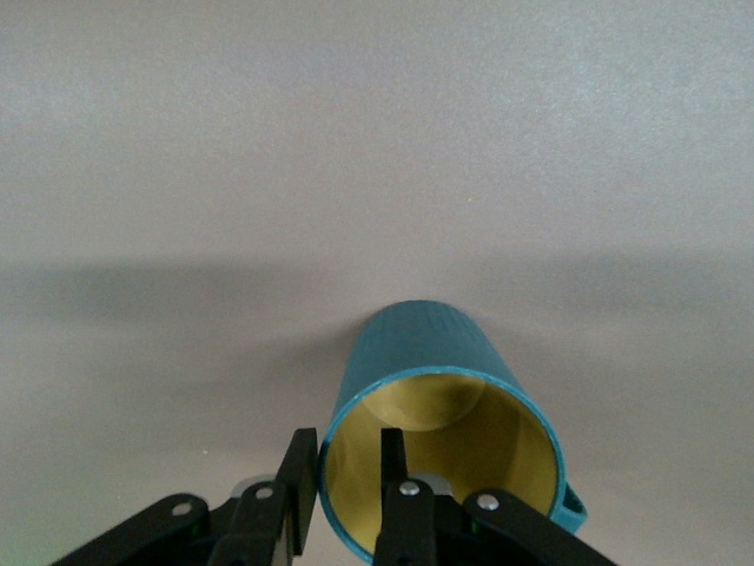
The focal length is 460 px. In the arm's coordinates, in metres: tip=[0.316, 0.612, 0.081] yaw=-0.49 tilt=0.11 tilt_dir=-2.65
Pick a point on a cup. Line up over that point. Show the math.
Cup: pixel (473, 412)
Spot straight below the gripper: (349, 450)
Offset right in the picture ≈ 0.054 m
Offset up in the picture ≈ -0.019 m (as if seen from straight overhead; perspective puts the point's pixel above the landing spot)
Picture right, in the arm's axes = (cos(yaw), sin(yaw)) = (cos(-0.49), sin(-0.49)) = (0.882, -0.471)
Picture up, in the arm's axes = (-sin(yaw), cos(yaw)) = (0.471, 0.882)
Move = offset right × picture right + offset up × picture up = 0.054 × (0.882, -0.471) + (-0.019) × (0.471, 0.882) = (0.039, -0.042) m
Goal = tip + move = (0.316, 0.612) + (0.039, -0.042) = (0.355, 0.570) m
Length of the move = √(0.039² + (-0.042)²) = 0.057 m
Lined up to begin with (within 0.02 m)? 0.057 ≥ 0.02, so no
